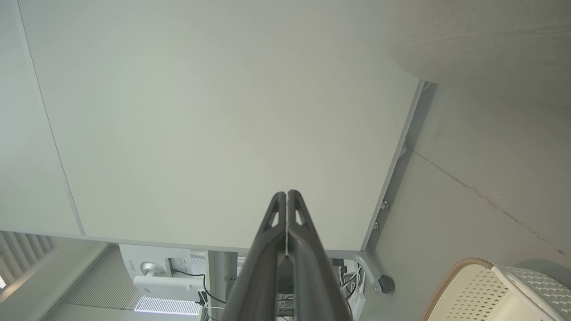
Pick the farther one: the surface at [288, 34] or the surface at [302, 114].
The surface at [302, 114].
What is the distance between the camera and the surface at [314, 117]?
Approx. 24.3 in.
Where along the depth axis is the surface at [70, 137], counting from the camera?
Approx. 24.7 in.
